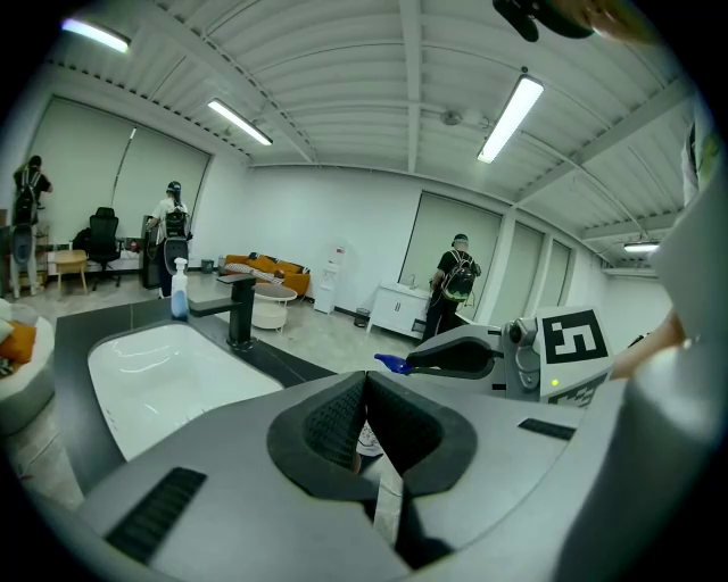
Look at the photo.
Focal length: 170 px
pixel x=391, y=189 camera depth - 300.4 cm
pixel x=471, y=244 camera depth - 294.3 cm
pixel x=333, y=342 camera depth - 216.6 cm
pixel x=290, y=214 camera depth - 342.8 cm
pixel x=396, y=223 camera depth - 306.9 cm
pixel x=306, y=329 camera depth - 230.6 cm
